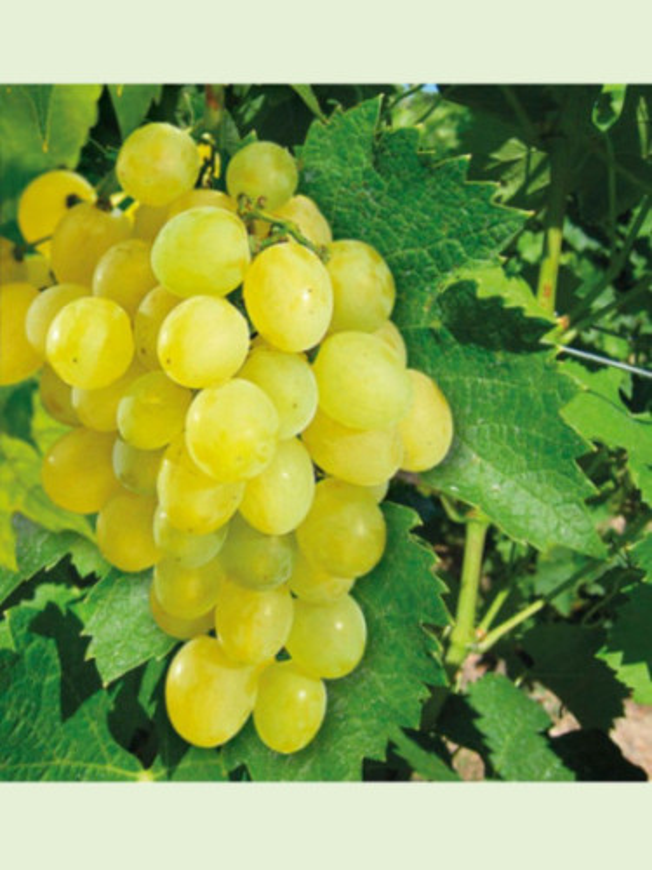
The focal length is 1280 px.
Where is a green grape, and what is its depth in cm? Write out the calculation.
Position in the image: (207, 693)
Endpoints: (202, 637), (214, 745)
Size in the image = sqrt((214 - 202)**2 + (745 - 637)**2) = 109 px
Actual size ~ 2.3 cm
Depth = focal length * actual size / size in the image = 1280 * 2.3 / 109 = 27.0 cm
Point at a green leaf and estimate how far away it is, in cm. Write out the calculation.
Position in the image: (376, 675)
Endpoints: (303, 780), (432, 554)
Size in the image = sqrt((432 - 303)**2 + (780 - 554)**2) = 260 px
Actual size ~ 5.5 cm
Depth = focal length * actual size / size in the image = 1280 * 5.5 / 260 = 27.1 cm
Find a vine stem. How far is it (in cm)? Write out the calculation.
Position in the image: (468, 592)
Endpoints: (454, 669), (479, 519)
Size in the image = sqrt((479 - 454)**2 + (669 - 519)**2) = 152 px
Actual size ~ 4.5 cm
Depth = focal length * actual size / size in the image = 1280 * 4.5 / 152 = 37.9 cm
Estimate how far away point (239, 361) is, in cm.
23.8
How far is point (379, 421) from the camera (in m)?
0.243
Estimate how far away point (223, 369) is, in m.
0.235
